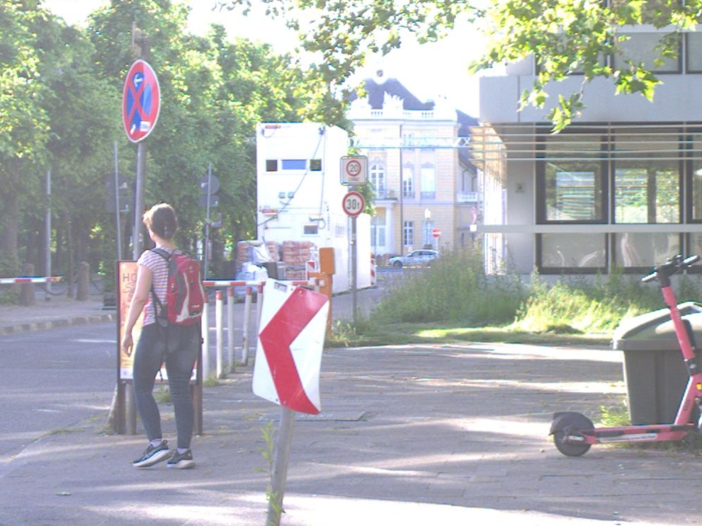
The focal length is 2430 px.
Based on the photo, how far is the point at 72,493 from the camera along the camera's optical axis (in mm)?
14021

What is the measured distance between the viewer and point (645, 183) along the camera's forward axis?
45653mm

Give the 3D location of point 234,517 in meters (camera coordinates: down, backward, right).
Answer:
(1.24, -11.88, -0.57)

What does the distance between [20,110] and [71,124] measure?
1171 mm

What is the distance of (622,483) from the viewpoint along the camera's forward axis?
44.7ft

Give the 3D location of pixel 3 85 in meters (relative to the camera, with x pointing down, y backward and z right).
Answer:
(-3.56, -49.05, -7.02)

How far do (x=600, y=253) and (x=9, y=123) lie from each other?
12299 mm

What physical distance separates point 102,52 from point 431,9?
3078cm

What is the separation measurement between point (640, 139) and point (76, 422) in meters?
26.4

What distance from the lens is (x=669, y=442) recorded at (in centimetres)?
1485

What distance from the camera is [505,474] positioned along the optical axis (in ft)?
47.0

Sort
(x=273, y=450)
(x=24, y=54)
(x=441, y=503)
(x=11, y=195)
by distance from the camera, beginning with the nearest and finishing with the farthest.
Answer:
(x=441, y=503)
(x=273, y=450)
(x=24, y=54)
(x=11, y=195)

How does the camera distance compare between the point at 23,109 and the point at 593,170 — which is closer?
the point at 593,170

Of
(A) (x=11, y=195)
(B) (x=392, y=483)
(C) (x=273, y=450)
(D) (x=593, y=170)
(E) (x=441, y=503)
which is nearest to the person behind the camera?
(E) (x=441, y=503)

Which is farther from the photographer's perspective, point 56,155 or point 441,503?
point 56,155

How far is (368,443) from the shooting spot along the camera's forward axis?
16859 mm

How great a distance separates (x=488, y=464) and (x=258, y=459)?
1699 mm

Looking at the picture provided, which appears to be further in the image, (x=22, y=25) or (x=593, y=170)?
(x=22, y=25)

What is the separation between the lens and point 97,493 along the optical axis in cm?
1384

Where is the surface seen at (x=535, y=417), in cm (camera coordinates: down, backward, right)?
(124, -1950, 148)

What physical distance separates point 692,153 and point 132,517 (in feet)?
113

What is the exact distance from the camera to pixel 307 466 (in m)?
15.2

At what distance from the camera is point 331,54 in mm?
35215
